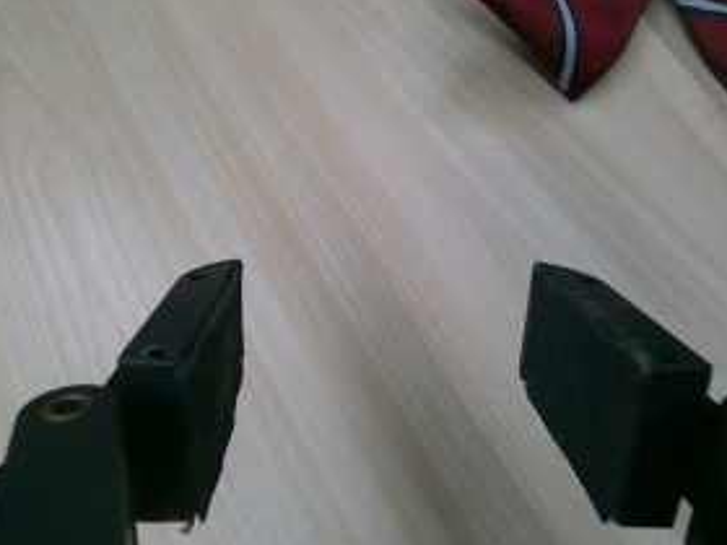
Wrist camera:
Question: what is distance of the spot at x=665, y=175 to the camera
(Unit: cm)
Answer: ~17.1 cm

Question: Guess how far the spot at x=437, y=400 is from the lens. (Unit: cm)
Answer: ~15.7 cm

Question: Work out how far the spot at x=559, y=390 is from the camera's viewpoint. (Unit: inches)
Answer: ~3.6 in

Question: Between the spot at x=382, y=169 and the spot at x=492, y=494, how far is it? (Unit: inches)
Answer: ~3.9 in

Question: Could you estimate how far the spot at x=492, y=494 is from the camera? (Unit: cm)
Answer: ~14.9 cm

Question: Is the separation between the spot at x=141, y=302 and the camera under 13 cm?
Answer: no

